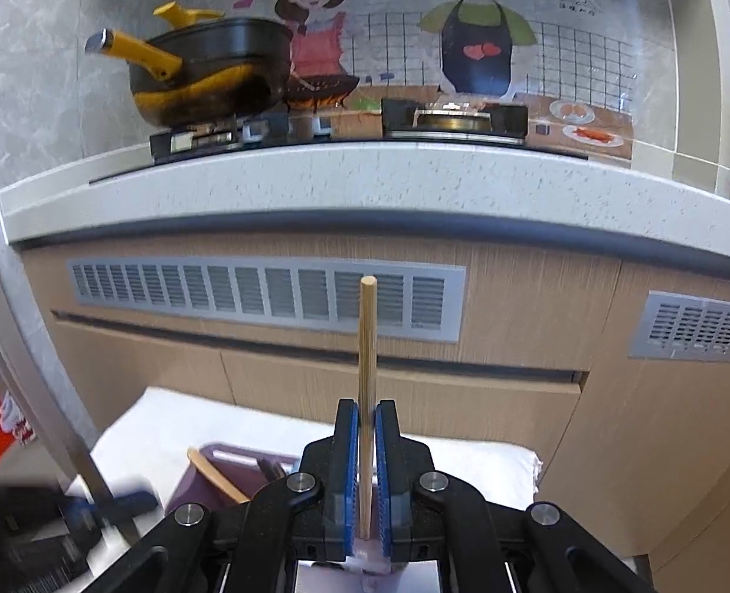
which is deeper point (305, 478) or the counter at pixel (367, 180) Answer: The counter at pixel (367, 180)
Need depth of the stove at pixel (343, 128) from the camera. Roughly is fine. Answer: 79 centimetres
So how far away from us is the wooden utensil at pixel (217, 475) in this picture? Roughly is fine. Answer: 27 centimetres
Work out how far the white cloth at pixel (161, 422) is from the camera's viewpoint. Roughly is fine. Answer: 43 centimetres
Next, the distance between point (637, 291) and the stove at pixel (343, 128). Roughly is fine. Answer: 71 centimetres
Checking: how far is point (603, 312) from my camera right now? Roughly is fine. Answer: 30 centimetres
